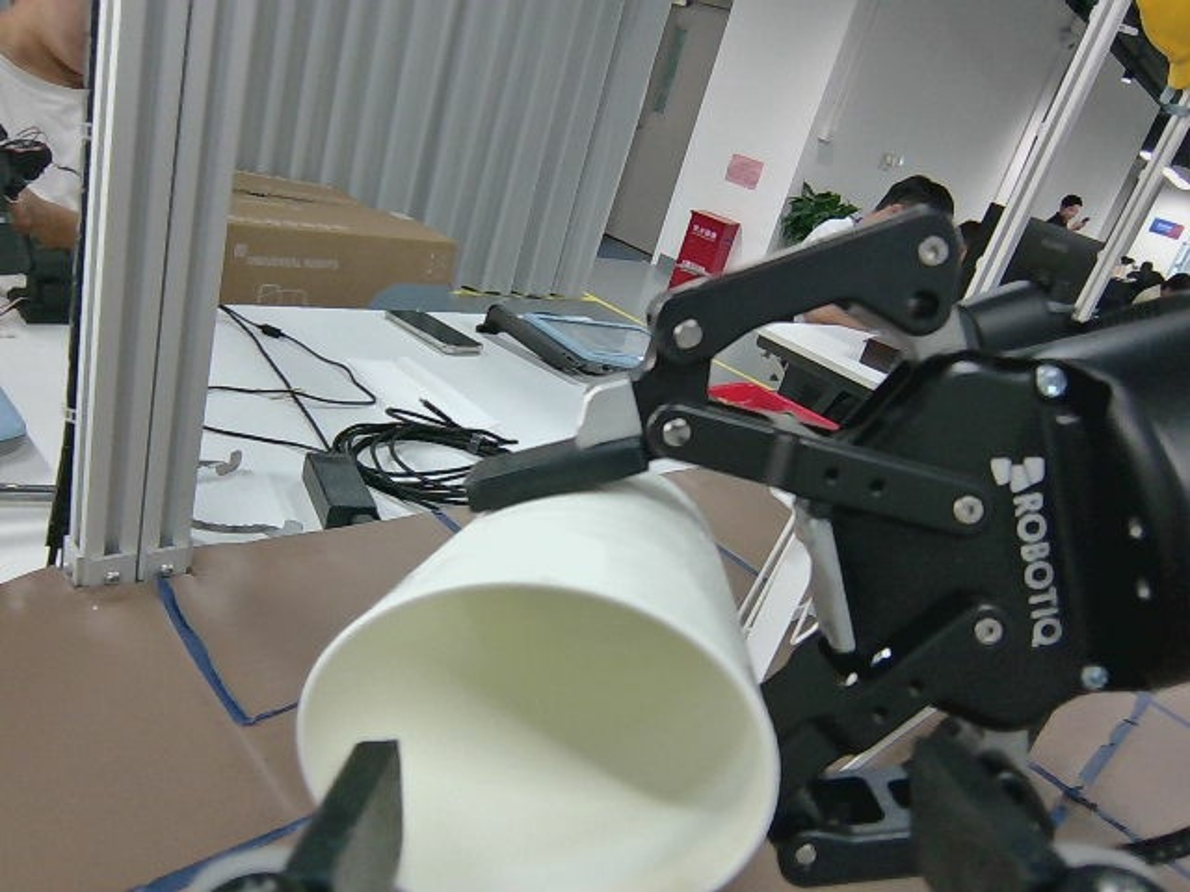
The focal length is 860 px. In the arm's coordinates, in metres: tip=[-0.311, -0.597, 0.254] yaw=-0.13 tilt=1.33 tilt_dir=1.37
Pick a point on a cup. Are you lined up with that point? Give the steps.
Cup: pixel (555, 669)
Where the gripper would land if it went straight down: (666, 758)
Gap right in the picture ≈ -0.023 m
Gap up in the picture ≈ 0.009 m
Picture right, in the arm's axes = (cos(yaw), sin(yaw)) = (cos(-0.13), sin(-0.13)) = (0.992, -0.130)
Picture up, in the arm's axes = (-sin(yaw), cos(yaw)) = (0.130, 0.992)
Move = gap right × picture right + gap up × picture up = -0.023 × (0.992, -0.130) + 0.009 × (0.130, 0.992) = (-0.022, 0.012) m
Target = tip + move = (-0.311, -0.597) + (-0.022, 0.012) = (-0.333, -0.585) m
Length of the move = √((-0.022)² + 0.012²) = 0.025 m
Lined up (within 0.02 m)? 0.025 ≥ 0.02, so no
